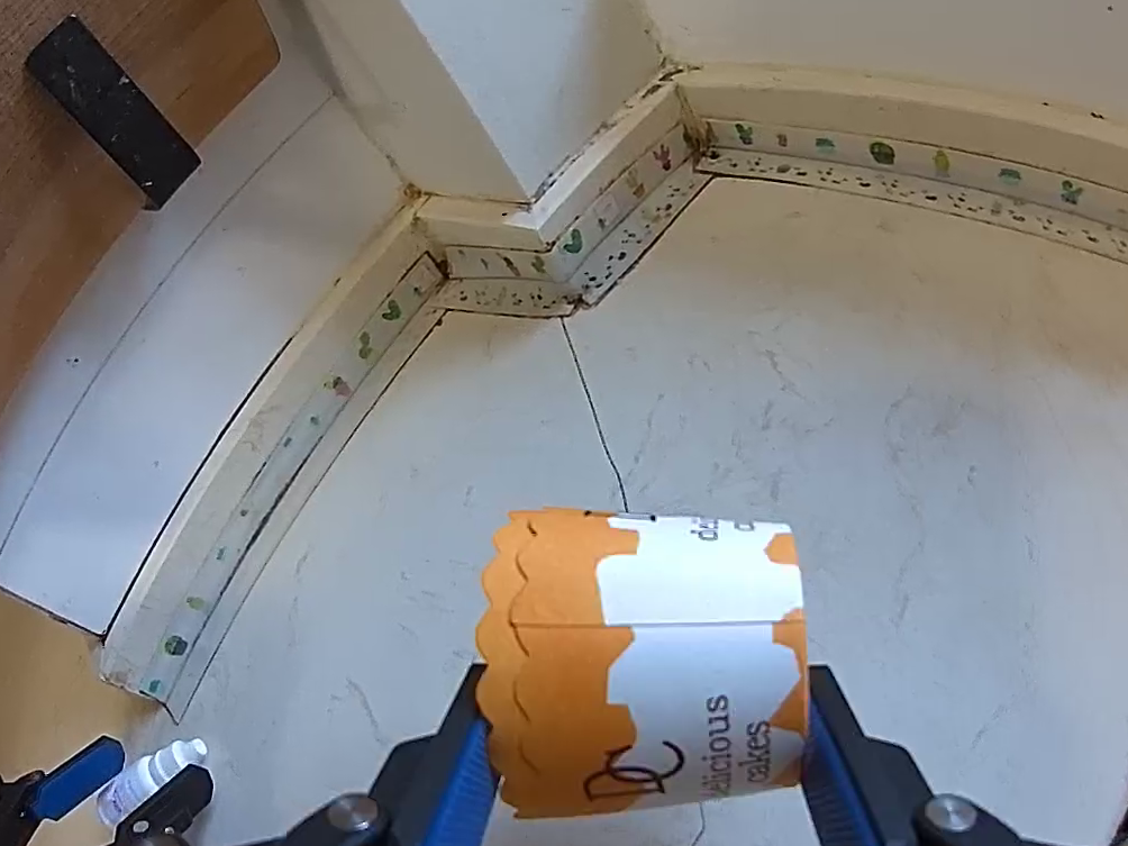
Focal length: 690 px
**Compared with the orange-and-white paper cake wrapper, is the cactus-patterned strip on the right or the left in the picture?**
right

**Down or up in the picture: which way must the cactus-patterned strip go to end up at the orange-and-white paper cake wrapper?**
down

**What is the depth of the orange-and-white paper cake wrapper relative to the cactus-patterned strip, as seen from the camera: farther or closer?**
closer

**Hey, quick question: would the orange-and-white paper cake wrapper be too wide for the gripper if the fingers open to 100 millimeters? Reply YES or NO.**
NO

